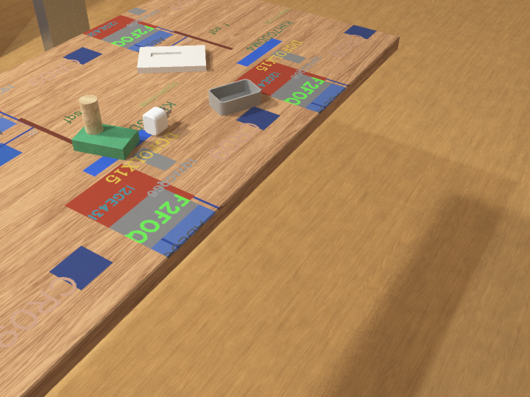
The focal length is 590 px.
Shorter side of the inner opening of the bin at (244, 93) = 4.4 centimetres
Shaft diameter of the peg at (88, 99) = 2.6 centimetres
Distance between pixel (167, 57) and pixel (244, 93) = 18.1 centimetres
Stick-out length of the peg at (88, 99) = 5.3 centimetres
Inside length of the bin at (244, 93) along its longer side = 7.3 centimetres
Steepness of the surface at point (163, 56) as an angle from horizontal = 4°
